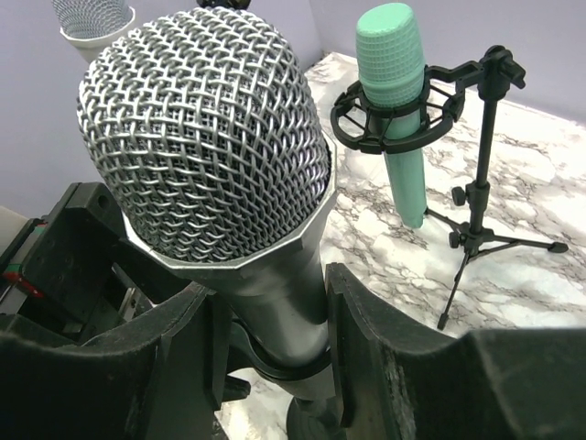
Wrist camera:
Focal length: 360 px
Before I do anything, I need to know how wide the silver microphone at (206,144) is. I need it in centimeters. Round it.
I'd put it at 5 centimeters.
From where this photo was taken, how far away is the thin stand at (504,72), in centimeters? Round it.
Its depth is about 26 centimeters.
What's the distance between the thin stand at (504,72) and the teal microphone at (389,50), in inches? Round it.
Straight line: 4 inches.
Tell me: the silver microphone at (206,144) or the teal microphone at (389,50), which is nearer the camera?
That would be the silver microphone.
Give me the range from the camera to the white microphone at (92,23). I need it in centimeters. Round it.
It's roughly 22 centimeters from the lens.
